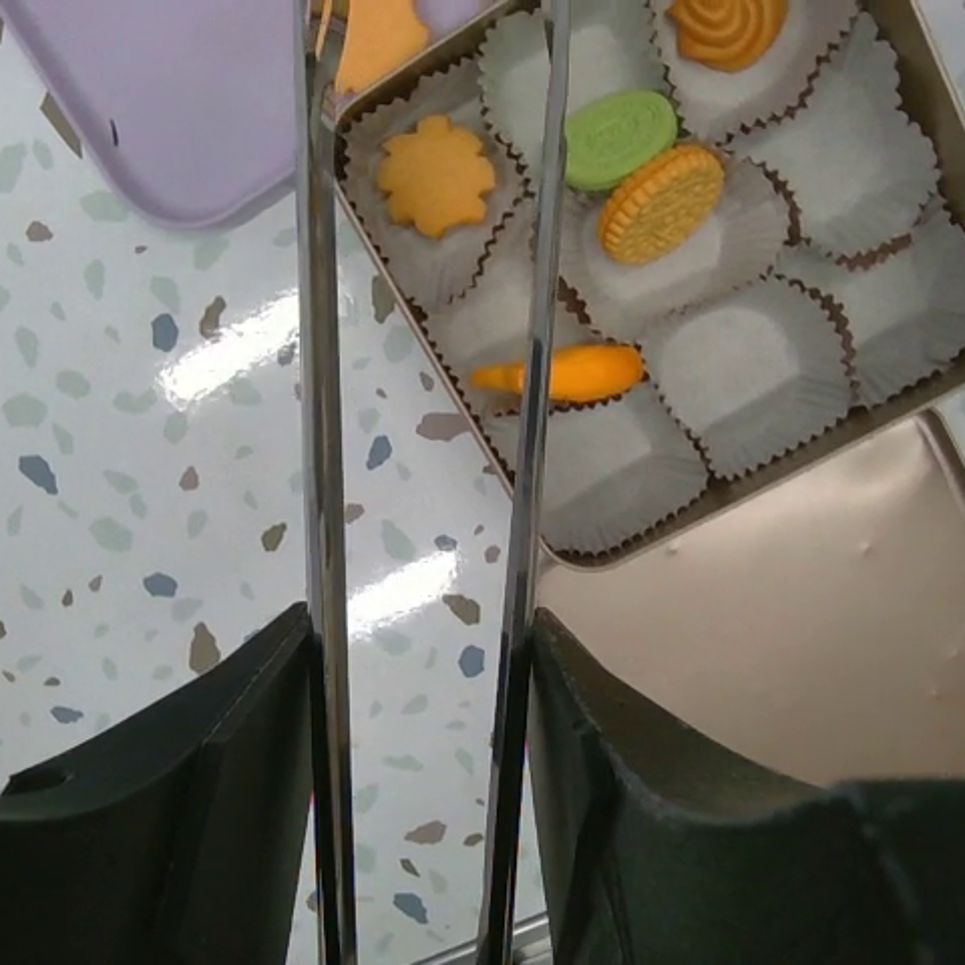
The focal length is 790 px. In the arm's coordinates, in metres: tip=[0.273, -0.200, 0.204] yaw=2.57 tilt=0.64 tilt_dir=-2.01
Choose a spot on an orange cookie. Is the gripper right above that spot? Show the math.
Orange cookie: at (664, 202)
Where the gripper would land: (482, 456)
Error right in the picture: about 0.065 m
Error up in the picture: about 0.097 m
Picture right, in the arm's axes = (cos(yaw), sin(yaw)) = (cos(2.57), sin(2.57)) = (-0.841, 0.541)
Picture up, in the arm's axes = (-sin(yaw), cos(yaw)) = (-0.541, -0.841)
Move = error right * picture right + error up * picture up = 0.065 * (-0.841, 0.541) + 0.097 * (-0.541, -0.841) = (-0.107, -0.046) m
Goal = tip + move = (0.273, -0.200) + (-0.107, -0.046) = (0.166, -0.246) m
Distance to move = sqrt((-0.107)^2 + (-0.046)^2) = 0.116 m
Lined up (within 0.02 m)? 0.116 >= 0.02, so no
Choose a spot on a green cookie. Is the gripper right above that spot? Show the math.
Green cookie: at (624, 129)
Where the gripper would land: (482, 456)
Error right in the picture: about 0.051 m
Error up in the picture: about 0.123 m
Picture right, in the arm's axes = (cos(yaw), sin(yaw)) = (cos(2.57), sin(2.57)) = (-0.841, 0.541)
Picture up, in the arm's axes = (-sin(yaw), cos(yaw)) = (-0.541, -0.841)
Move = error right * picture right + error up * picture up = 0.051 * (-0.841, 0.541) + 0.123 * (-0.541, -0.841) = (-0.109, -0.076) m
Goal = tip + move = (0.273, -0.200) + (-0.109, -0.076) = (0.164, -0.276) m
Distance to move = sqrt((-0.109)^2 + (-0.076)^2) = 0.133 m
Lined up (within 0.02 m)? 0.133 >= 0.02, so no
